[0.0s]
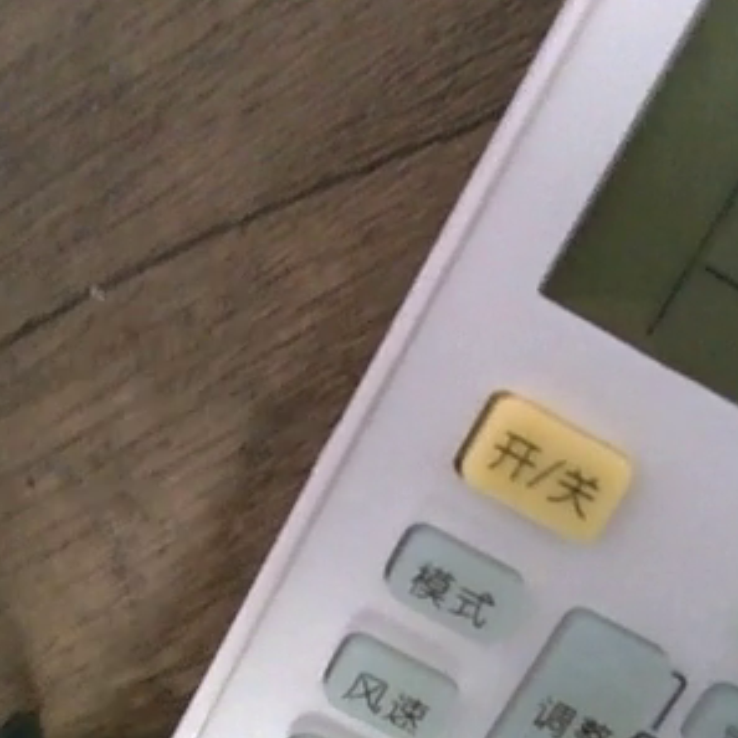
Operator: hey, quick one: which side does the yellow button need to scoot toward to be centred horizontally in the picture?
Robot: Left
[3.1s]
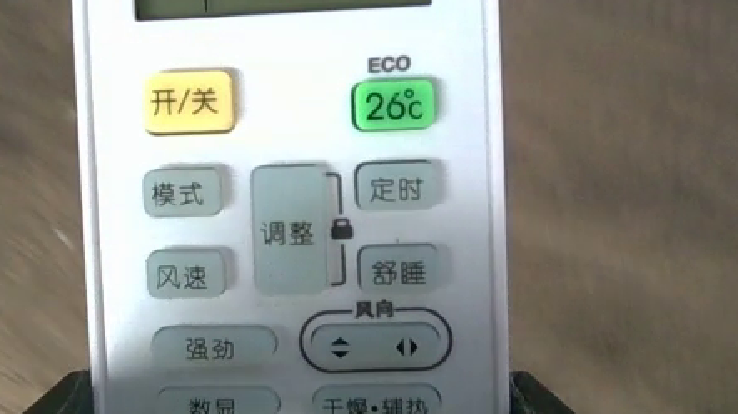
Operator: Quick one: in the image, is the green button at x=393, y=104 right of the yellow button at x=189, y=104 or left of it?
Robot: Right
